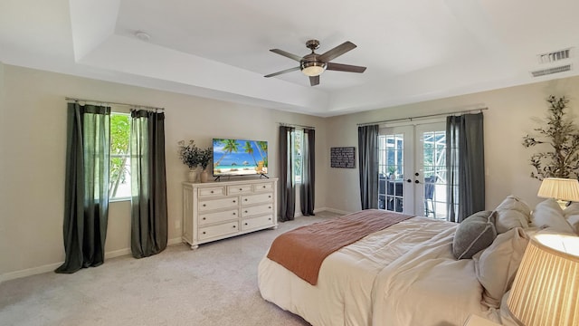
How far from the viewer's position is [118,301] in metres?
2.44

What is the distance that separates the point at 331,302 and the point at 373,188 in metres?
3.82

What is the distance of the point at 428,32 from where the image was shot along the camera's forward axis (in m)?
2.82

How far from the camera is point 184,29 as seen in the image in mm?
2764

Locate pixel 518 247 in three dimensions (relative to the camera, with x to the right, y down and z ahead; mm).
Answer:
(1168, 431, 1274)

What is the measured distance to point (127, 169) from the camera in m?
3.68

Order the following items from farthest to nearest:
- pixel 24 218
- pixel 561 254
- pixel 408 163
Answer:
pixel 408 163, pixel 24 218, pixel 561 254

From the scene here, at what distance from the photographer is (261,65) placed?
3.81m

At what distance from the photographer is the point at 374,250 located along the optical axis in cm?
199

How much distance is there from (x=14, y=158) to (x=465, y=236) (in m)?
4.62

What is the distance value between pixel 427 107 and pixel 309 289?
4098mm

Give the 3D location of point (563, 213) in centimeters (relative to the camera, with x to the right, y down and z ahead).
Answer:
(226, 41, 207)

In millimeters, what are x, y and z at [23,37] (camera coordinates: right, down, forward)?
(-2409, -1137, 2270)

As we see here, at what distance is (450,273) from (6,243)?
175 inches

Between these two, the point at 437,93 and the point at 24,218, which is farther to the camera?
the point at 437,93

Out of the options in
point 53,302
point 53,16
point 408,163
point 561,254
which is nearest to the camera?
point 561,254

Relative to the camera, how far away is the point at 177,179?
4.07m

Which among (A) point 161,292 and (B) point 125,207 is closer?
(A) point 161,292

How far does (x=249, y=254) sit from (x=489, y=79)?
4.15 m

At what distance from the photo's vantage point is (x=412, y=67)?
3.93 metres

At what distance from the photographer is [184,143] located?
412cm

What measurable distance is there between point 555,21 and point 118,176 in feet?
17.1

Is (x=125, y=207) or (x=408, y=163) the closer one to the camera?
(x=125, y=207)
